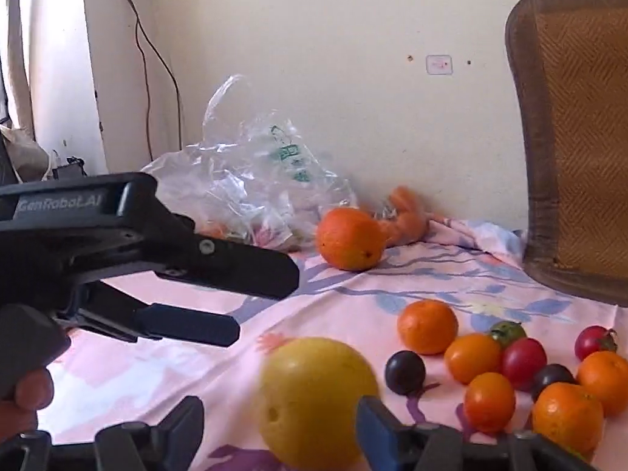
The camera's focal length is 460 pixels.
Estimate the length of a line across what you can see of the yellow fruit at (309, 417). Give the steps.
Physical size ≈ 6.1 cm
Opposite edges: (294, 467), (333, 340)
Size in pixels = √((333 - 294)² + (467 - 340)²) = 133 px
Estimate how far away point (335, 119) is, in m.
0.599
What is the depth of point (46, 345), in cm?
17.6
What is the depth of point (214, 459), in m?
0.226
